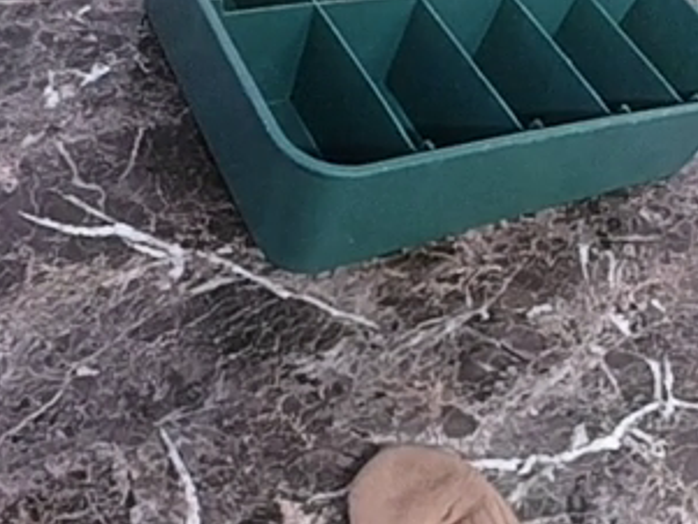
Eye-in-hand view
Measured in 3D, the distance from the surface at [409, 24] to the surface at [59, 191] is 19.6 centimeters.
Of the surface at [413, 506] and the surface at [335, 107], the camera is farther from the surface at [335, 107].
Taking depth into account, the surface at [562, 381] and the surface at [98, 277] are 21.6 centimeters apart.
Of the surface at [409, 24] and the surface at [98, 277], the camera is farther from the surface at [409, 24].
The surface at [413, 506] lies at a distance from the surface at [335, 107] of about 18.9 centimeters.
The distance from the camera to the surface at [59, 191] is 35.8 centimeters.
